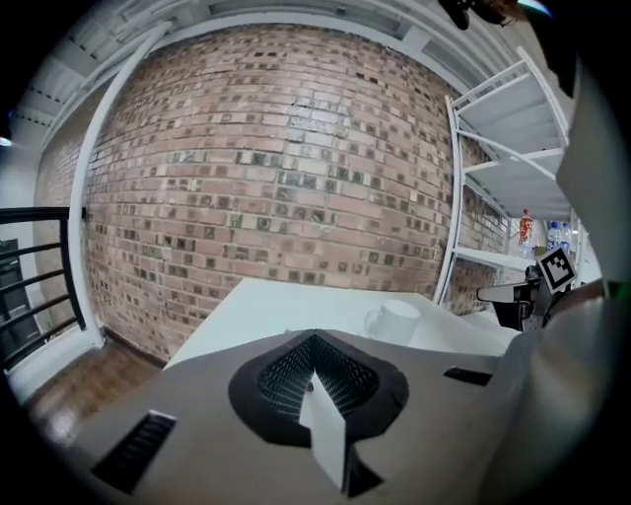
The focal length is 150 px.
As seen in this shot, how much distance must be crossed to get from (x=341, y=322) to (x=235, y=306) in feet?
0.908

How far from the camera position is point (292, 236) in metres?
0.543

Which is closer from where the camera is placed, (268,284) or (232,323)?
(232,323)

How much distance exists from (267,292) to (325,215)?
34.1 centimetres

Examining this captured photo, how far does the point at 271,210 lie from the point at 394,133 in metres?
0.656

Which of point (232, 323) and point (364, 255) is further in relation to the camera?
point (364, 255)

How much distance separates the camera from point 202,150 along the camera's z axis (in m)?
0.445

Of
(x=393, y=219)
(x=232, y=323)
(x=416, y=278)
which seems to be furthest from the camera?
(x=416, y=278)

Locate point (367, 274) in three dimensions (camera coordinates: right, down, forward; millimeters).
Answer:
(219, 102, 606)

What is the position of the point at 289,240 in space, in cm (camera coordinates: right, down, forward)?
(-9.7, -3.9, 54.4)

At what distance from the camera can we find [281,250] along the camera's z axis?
54.6 centimetres

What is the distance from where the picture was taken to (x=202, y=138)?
43.6cm

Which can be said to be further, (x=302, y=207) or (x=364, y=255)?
(x=364, y=255)

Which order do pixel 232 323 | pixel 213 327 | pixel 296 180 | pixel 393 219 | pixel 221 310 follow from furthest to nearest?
1. pixel 393 219
2. pixel 296 180
3. pixel 221 310
4. pixel 232 323
5. pixel 213 327

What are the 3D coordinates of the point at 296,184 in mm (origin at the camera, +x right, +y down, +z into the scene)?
(-71, -242, 519)

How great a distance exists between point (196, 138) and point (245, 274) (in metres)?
0.615

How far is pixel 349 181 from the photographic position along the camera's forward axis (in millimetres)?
541

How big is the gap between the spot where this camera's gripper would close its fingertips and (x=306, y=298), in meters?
0.374

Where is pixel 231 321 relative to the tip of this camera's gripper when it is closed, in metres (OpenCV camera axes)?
(-0.192, 0.101, 0.172)

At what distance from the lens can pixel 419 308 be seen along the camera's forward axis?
0.487m

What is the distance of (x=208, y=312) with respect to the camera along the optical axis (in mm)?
540

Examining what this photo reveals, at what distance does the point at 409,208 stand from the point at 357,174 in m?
0.285

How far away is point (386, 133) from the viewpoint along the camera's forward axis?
20.83 inches

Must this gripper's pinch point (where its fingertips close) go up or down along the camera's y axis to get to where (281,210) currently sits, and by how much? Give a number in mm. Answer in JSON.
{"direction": "up", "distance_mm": 200}

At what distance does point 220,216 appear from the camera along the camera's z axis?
49.7 centimetres

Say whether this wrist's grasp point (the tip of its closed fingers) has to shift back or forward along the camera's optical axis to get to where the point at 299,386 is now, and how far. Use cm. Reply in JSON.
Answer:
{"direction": "back", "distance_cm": 3.0}

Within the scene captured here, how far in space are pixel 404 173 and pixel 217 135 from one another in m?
0.811
